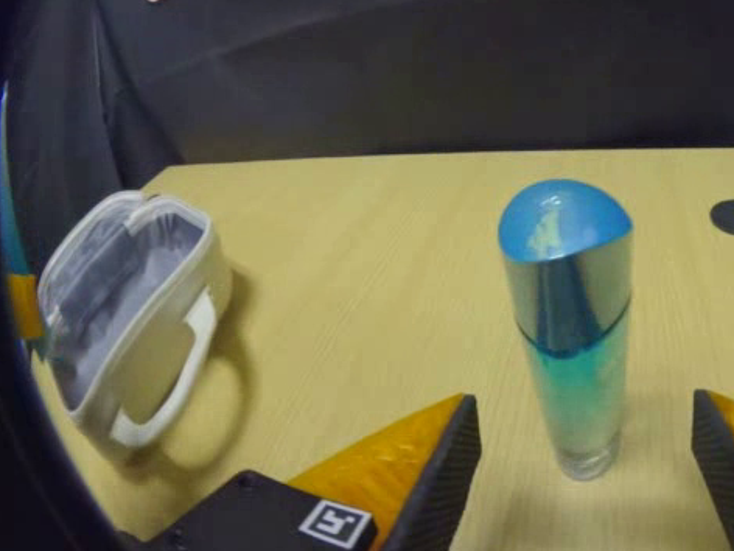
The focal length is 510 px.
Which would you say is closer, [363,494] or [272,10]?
[363,494]

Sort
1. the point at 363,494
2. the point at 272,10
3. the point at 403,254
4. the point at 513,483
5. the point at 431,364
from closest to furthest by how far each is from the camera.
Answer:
the point at 363,494 → the point at 513,483 → the point at 431,364 → the point at 403,254 → the point at 272,10

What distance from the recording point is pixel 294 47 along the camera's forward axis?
0.64m

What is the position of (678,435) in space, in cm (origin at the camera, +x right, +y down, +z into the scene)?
(15.1, 10.0, 21.8)

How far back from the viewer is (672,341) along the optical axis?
268 millimetres

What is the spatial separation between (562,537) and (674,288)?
0.687ft

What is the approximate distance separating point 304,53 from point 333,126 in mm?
125

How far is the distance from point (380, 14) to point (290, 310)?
413mm

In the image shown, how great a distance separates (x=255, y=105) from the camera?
72.1 centimetres

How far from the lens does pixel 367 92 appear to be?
0.64 meters

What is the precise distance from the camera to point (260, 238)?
0.53 meters

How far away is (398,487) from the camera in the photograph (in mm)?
108

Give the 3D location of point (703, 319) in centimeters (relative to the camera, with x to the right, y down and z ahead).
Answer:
(20.8, 3.7, 27.1)

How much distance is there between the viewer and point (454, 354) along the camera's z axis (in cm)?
32.5

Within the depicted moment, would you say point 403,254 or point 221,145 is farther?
point 221,145

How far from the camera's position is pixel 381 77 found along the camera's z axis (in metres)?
0.62

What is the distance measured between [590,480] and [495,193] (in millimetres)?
336

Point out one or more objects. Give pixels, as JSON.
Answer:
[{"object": "suitcase", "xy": [128, 322]}]
